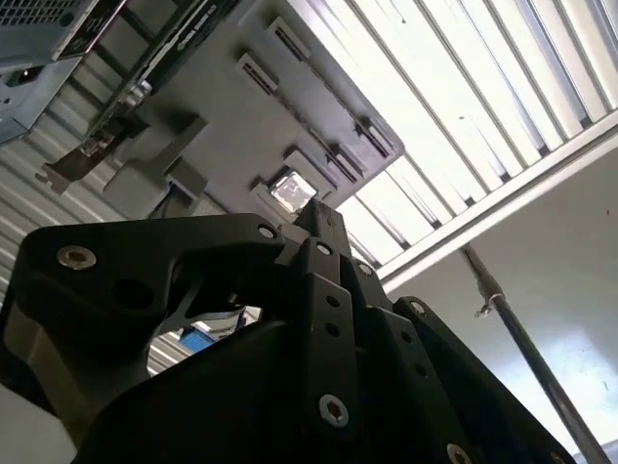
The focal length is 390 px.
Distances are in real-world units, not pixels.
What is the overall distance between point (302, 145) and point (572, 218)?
945 millimetres

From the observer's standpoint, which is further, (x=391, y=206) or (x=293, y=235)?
(x=391, y=206)

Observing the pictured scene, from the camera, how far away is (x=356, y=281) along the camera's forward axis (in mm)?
114

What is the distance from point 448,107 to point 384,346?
308 millimetres

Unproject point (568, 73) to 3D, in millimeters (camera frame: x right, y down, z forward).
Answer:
(221, -134, 325)

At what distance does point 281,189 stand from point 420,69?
159 mm

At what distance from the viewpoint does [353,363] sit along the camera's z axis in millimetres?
75

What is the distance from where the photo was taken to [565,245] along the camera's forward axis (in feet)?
3.302

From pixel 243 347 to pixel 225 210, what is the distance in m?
0.320

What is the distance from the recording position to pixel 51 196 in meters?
0.391

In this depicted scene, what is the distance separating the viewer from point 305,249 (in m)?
0.116

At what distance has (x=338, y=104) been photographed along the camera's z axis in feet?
1.087

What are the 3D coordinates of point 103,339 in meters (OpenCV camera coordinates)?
(-0.035, 0.018, 0.066)

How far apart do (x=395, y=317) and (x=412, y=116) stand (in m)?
0.287

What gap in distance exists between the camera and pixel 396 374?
0.256ft

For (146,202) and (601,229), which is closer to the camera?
(146,202)

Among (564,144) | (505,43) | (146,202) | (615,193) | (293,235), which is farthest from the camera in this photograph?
(615,193)

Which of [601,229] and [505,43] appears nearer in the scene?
[505,43]

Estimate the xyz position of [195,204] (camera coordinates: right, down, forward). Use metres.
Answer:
(-0.103, -0.025, 0.351)

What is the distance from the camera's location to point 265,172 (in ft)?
1.200

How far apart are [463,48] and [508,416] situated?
0.314 metres

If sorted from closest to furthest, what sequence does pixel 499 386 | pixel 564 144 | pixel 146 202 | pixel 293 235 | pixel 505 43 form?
pixel 499 386
pixel 293 235
pixel 146 202
pixel 505 43
pixel 564 144

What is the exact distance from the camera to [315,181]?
1.188ft
